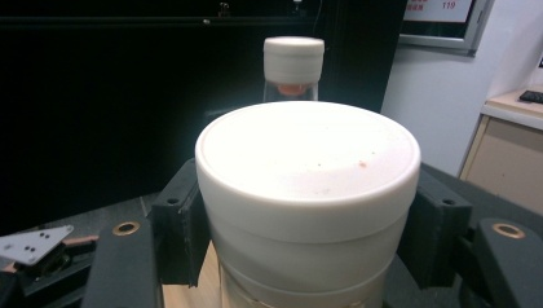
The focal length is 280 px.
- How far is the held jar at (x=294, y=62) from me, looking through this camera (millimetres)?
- approximately 241 millimetres
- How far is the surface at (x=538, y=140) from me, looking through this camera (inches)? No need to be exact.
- approximately 44 inches
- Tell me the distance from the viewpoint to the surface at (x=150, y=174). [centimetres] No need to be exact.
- approximately 141 centimetres
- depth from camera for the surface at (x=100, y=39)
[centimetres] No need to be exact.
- approximately 107 centimetres
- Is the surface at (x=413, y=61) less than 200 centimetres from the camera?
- yes
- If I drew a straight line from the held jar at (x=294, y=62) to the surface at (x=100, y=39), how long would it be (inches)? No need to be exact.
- approximately 44 inches
